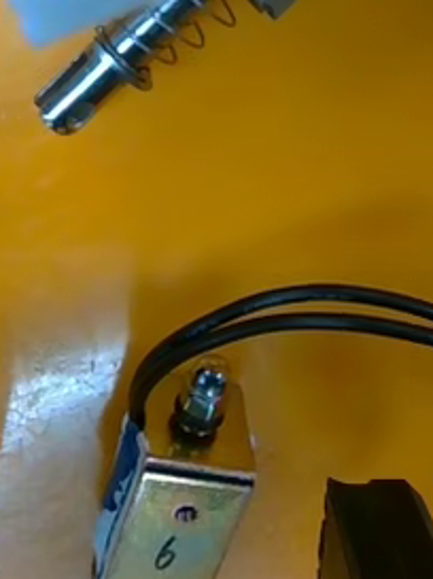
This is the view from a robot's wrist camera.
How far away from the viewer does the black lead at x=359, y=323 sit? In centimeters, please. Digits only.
10.1
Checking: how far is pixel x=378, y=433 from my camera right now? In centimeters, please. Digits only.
12.2
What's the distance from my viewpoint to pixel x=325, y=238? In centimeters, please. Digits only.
10.4
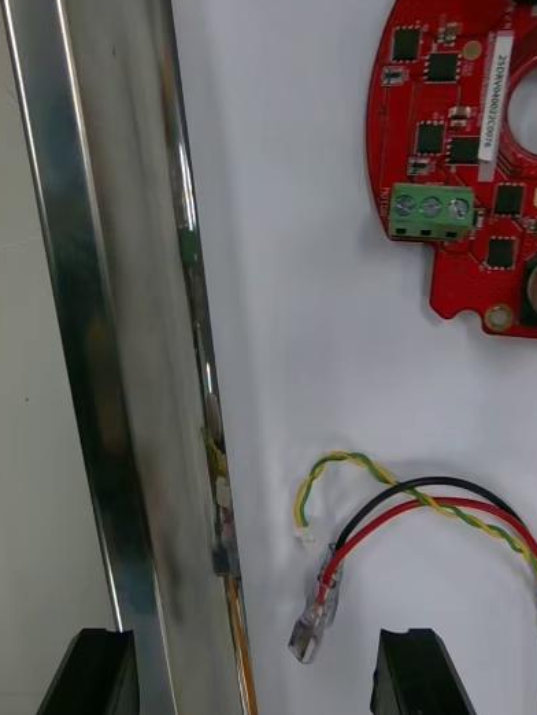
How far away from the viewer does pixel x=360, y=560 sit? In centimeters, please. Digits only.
13.7
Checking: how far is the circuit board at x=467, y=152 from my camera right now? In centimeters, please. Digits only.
11.3
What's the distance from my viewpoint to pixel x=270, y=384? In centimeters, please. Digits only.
13.0
